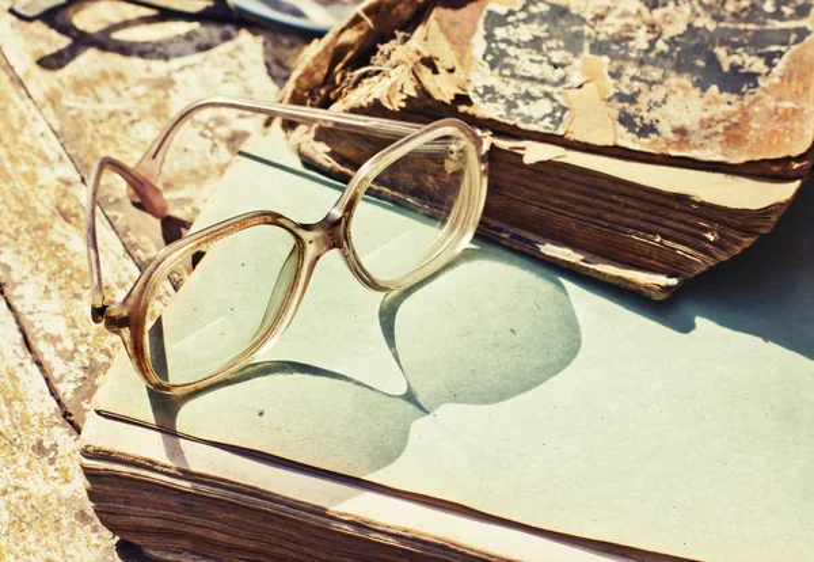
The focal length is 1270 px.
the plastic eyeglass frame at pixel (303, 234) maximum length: 130 mm
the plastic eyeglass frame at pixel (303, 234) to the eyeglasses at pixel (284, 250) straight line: 10 mm
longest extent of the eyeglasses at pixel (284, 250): 136 mm
